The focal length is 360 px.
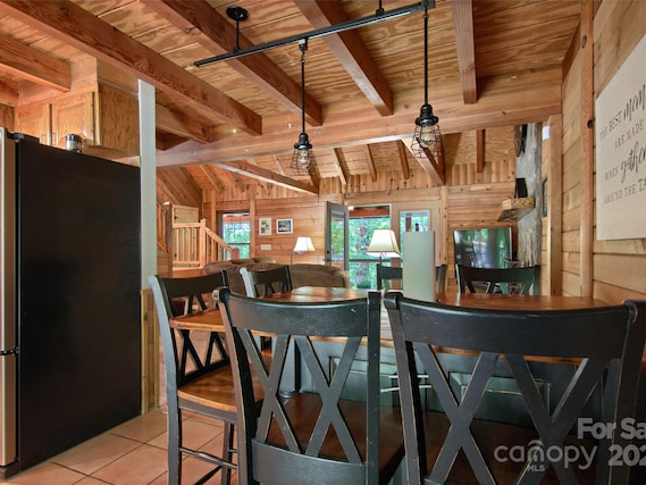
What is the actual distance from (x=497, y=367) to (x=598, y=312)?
2.13ft

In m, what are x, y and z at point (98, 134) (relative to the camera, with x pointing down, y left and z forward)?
(-0.74, 1.54, 2.49)

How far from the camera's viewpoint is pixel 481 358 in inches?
27.5

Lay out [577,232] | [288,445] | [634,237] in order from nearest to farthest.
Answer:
[288,445], [634,237], [577,232]

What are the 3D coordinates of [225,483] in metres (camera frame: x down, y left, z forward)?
(1.05, 0.43, 1.57)

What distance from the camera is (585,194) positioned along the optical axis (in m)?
1.87

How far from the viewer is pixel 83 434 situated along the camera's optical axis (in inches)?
85.3

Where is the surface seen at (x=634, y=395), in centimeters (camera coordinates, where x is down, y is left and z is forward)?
(29, -58, 65)

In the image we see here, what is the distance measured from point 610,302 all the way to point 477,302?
0.61 metres

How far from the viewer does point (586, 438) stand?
1037 mm

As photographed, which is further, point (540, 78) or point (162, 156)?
point (162, 156)

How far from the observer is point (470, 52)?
220 centimetres

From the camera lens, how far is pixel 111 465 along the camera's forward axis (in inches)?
76.8

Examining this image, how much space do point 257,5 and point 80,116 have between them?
60.3 inches

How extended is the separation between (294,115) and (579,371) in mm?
3475

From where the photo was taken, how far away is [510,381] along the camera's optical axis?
4.26 ft

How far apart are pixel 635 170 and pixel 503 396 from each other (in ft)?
3.12

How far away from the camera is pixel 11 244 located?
1.86m

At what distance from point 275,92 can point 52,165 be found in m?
1.56

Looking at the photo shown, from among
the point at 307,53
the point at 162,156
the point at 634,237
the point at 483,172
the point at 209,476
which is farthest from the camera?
the point at 483,172

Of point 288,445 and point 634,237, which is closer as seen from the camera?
point 288,445

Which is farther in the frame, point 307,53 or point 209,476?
point 307,53

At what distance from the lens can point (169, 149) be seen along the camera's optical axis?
15.1 ft
